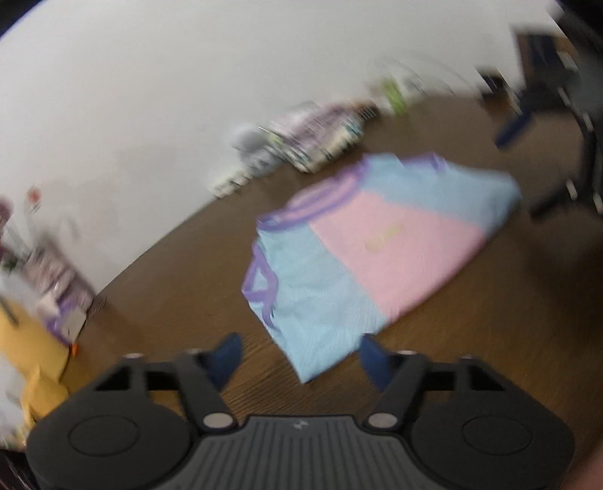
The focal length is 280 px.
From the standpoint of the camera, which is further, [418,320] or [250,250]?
[250,250]

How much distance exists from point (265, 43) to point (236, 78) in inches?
5.14

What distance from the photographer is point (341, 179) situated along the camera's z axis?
1.313 feet

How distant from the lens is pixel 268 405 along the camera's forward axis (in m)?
0.202

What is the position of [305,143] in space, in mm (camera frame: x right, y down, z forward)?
(7, -238, 474)

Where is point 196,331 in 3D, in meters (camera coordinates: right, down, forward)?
(-0.125, 0.070, 0.315)

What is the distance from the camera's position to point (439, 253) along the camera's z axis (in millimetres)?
226

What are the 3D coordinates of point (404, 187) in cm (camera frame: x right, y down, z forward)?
(12.6, -10.4, 31.3)

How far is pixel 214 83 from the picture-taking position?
56.7 centimetres

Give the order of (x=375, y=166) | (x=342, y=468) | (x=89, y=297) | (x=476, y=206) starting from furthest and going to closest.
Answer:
(x=89, y=297)
(x=375, y=166)
(x=476, y=206)
(x=342, y=468)

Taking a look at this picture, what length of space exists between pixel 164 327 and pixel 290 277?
8.10 inches

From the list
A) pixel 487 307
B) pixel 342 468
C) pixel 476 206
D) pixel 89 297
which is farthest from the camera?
pixel 89 297

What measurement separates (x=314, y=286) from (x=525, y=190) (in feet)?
0.861

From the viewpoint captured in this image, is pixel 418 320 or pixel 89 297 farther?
pixel 89 297

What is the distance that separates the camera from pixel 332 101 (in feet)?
2.249

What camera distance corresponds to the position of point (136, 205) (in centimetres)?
64.8

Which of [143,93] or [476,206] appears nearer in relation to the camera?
[476,206]

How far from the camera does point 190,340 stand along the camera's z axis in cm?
30.8

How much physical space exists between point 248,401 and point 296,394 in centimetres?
4.5

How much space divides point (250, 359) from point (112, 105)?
0.710 metres

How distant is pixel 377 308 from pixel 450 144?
1.083 feet

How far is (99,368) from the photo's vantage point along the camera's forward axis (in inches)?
14.45

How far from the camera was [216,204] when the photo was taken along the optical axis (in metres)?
0.665
